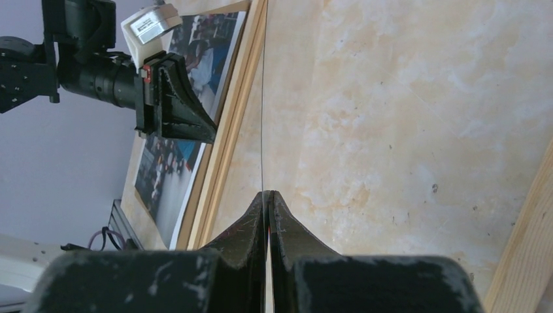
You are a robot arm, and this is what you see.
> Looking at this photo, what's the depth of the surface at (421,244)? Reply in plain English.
Estimated at 19.1 centimetres.
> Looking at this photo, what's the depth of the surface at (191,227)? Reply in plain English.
Estimated at 42.6 centimetres.
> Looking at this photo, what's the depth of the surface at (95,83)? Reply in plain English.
Estimated at 34.3 centimetres.
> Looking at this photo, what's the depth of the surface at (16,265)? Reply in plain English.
Estimated at 41.4 centimetres.
